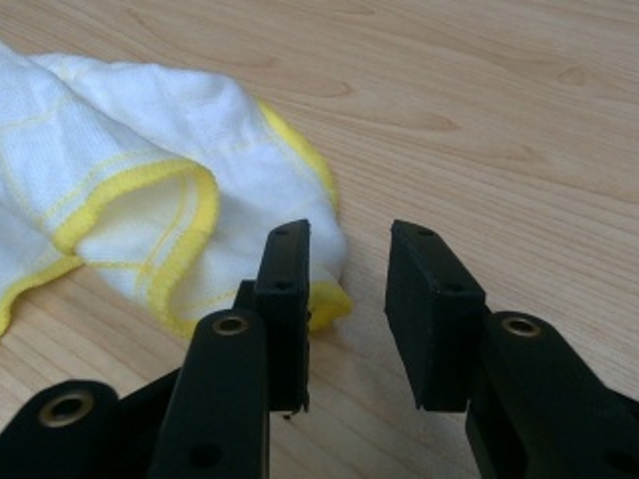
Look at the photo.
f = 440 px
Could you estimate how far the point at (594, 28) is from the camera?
22.7 cm
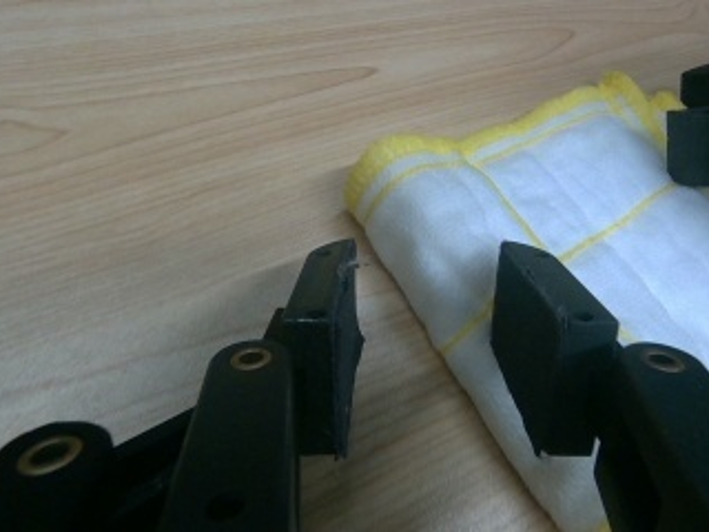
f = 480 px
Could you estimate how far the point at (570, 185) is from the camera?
13.7 cm
